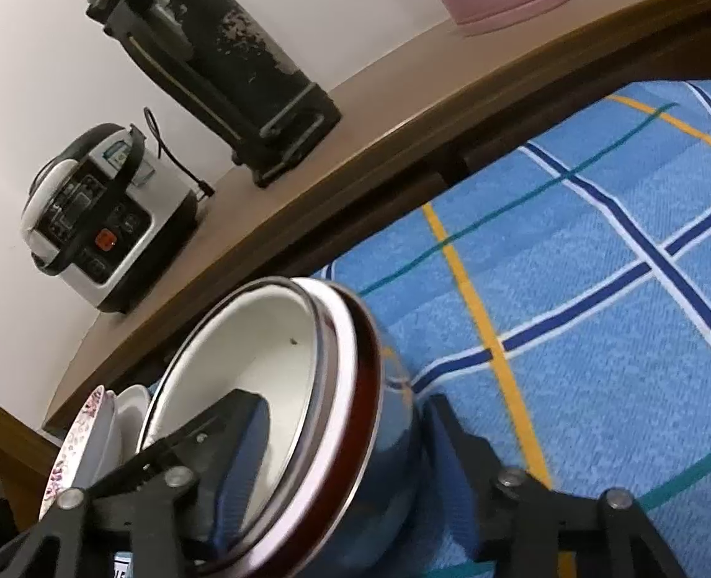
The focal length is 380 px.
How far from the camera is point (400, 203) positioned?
0.274 m

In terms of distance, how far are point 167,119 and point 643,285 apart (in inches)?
27.66

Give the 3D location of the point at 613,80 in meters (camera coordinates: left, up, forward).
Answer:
(-0.199, 0.162, 0.209)

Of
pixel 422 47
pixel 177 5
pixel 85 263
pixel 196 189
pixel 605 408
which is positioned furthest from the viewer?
pixel 196 189

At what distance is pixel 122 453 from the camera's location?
0.887 ft

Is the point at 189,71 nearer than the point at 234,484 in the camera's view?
No

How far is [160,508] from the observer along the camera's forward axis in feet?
0.187

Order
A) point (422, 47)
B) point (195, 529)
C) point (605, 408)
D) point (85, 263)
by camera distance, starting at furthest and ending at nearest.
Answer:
1. point (422, 47)
2. point (85, 263)
3. point (605, 408)
4. point (195, 529)

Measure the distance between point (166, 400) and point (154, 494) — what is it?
9.8cm

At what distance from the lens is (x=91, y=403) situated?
0.328 metres

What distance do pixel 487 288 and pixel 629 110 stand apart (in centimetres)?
15.8

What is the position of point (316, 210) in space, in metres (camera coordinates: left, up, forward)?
(0.029, 0.057, 0.273)

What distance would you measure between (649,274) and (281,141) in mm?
304

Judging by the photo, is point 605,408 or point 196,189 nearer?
point 605,408

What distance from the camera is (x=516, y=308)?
148 millimetres

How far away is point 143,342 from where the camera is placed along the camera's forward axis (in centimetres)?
34.3

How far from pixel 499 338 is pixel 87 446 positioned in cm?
29.3

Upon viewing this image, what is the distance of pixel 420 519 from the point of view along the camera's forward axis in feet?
0.364

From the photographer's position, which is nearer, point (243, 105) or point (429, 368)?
point (429, 368)

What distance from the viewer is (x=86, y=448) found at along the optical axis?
0.721 feet

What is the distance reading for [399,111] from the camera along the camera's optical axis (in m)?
0.266

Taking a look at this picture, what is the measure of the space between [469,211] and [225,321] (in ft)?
0.473

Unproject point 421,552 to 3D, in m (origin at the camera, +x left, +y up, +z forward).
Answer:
(-0.023, -0.086, 0.103)
